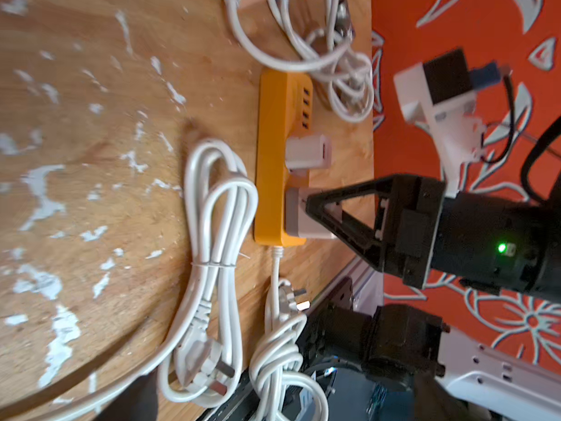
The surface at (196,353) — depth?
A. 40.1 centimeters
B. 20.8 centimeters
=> B
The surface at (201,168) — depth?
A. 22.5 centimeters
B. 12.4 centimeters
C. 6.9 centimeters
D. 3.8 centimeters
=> A
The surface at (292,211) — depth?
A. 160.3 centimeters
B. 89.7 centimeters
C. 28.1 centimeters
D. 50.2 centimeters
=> C
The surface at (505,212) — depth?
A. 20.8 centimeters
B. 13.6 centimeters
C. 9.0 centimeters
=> A
